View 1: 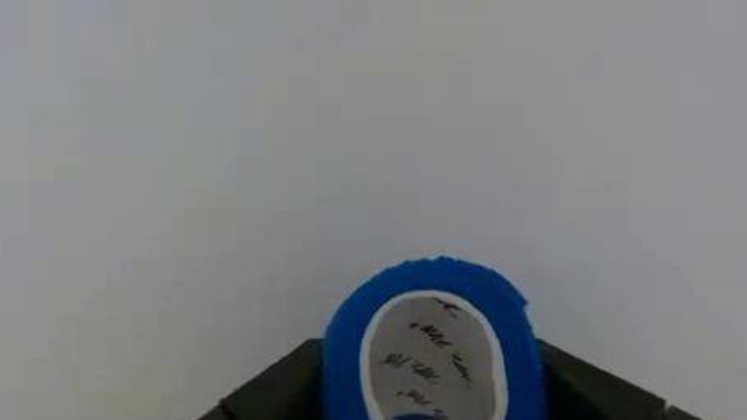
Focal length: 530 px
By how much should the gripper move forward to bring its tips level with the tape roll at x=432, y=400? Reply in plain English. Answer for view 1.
Along the gripper's pointing direction, the tape roll at x=432, y=400 lies ahead of the fingertips by 0.006 m.
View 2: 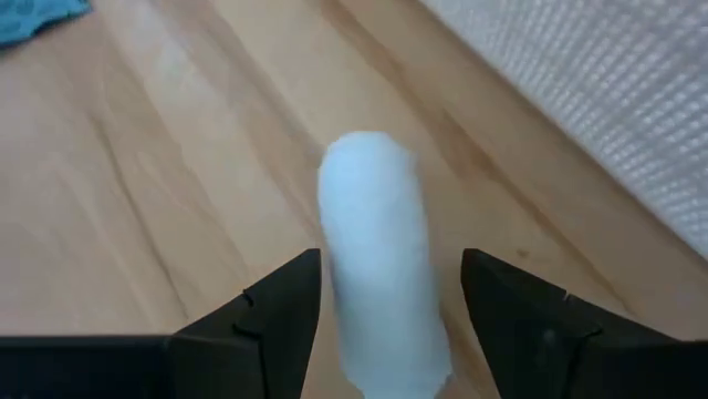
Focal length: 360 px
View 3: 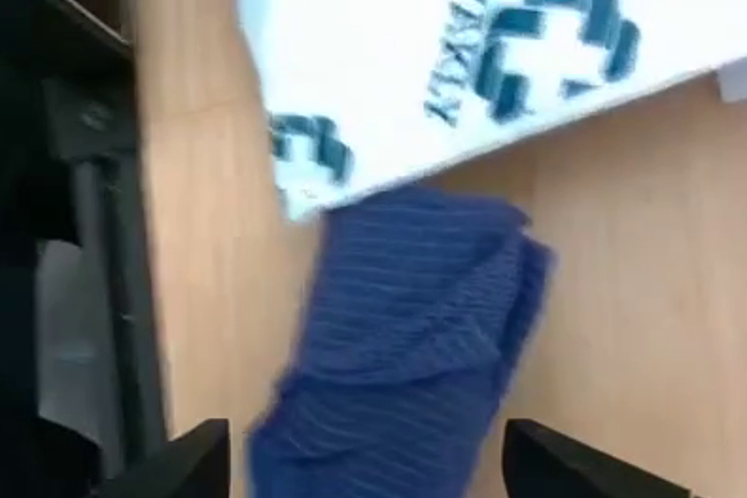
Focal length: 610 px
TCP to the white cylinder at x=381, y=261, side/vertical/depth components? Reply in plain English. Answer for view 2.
To land the fingertips on the white cylinder at x=381, y=261, translate the gripper 0.003 m left, 0.000 m up and 0.001 m forward.
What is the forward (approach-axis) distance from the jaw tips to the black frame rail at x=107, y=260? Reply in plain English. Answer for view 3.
The fingertips would draw even with the black frame rail at x=107, y=260 after a forward move of 0.057 m.
